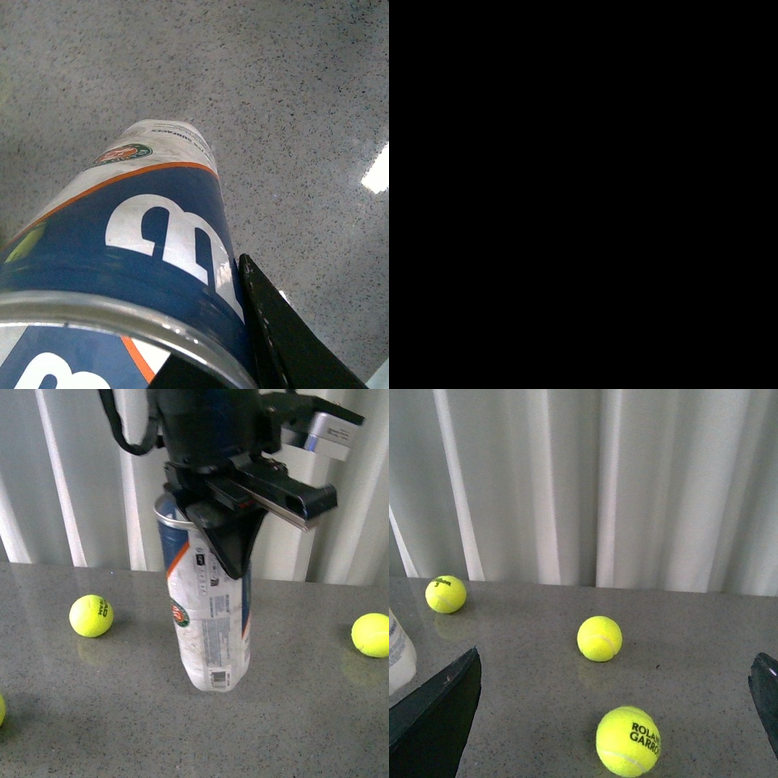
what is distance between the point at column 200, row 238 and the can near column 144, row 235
15 mm
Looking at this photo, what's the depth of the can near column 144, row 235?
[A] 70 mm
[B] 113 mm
[A]
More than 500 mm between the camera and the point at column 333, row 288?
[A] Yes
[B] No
[B]
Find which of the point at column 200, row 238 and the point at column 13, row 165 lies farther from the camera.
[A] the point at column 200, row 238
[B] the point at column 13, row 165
[B]
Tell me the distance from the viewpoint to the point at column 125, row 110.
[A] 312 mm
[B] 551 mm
[A]
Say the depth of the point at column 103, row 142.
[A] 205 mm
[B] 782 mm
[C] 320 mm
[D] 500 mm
[C]
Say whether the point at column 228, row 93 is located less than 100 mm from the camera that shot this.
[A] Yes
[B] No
[B]
